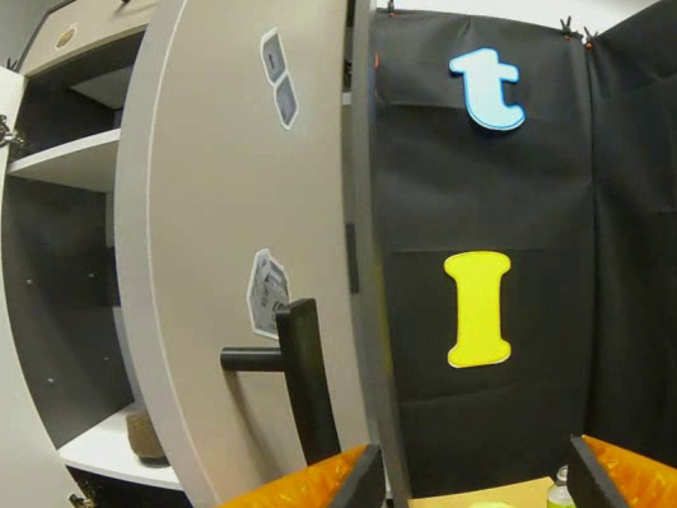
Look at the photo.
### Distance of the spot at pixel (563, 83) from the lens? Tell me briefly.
Estimated at 39.1 inches.

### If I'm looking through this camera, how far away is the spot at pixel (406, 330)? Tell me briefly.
Maybe 39.3 inches.

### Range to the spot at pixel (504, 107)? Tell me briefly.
38.7 inches or so.

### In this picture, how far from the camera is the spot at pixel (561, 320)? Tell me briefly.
Maybe 39.0 inches.

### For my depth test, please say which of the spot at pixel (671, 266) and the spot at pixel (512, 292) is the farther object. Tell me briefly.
That's the spot at pixel (512, 292).

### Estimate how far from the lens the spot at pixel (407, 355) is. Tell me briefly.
I'd say 39.3 inches.

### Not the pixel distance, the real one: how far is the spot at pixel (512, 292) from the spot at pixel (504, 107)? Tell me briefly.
Around 22.9 inches, point to point.

